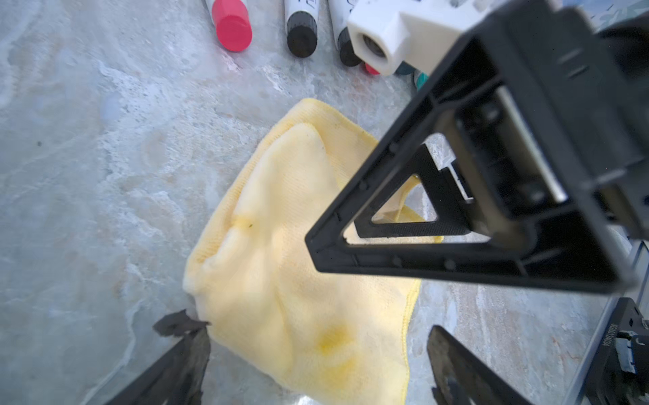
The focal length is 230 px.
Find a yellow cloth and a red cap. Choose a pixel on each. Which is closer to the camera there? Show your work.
Yellow cloth: at (280, 245), depth ≈ 14.3 cm
Red cap: at (232, 24), depth ≈ 16.7 cm
Compare the depths: 14.3 < 16.7
Answer: yellow cloth
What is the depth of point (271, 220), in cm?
14.1
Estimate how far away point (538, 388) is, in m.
0.210
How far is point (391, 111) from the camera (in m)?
0.247
